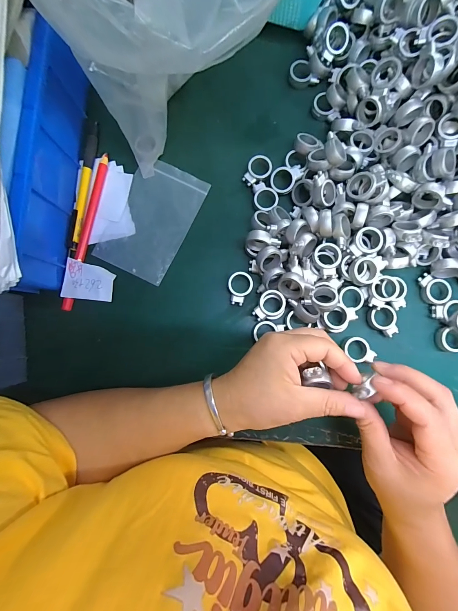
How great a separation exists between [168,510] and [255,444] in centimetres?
15.2

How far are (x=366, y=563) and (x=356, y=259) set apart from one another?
0.24 meters

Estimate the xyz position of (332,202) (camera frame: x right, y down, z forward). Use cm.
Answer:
(10.6, -10.5, 28.0)

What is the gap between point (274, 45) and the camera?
30.6 centimetres

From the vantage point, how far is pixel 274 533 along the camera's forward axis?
19.7cm

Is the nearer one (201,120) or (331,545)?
(331,545)

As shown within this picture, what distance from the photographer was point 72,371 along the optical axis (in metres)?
0.30

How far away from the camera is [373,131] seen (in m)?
0.28

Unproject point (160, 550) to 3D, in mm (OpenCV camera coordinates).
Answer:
(-37, 134, 150)

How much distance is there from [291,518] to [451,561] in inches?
5.22

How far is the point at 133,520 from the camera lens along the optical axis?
16.1 centimetres

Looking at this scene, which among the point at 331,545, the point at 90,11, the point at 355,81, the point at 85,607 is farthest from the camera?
the point at 355,81

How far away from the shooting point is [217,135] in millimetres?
310

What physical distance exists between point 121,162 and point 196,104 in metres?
0.11

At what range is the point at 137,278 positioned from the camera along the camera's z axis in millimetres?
287

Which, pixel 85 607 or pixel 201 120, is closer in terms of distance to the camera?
pixel 85 607

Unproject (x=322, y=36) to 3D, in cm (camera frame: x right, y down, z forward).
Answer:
(9.9, -28.3, 28.9)

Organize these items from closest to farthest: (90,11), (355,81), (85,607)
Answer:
(85,607)
(90,11)
(355,81)

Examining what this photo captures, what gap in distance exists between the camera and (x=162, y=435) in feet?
0.73

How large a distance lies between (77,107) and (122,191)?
0.293ft

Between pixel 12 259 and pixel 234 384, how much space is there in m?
0.18

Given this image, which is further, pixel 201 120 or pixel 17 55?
pixel 201 120

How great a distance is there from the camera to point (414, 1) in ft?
0.85
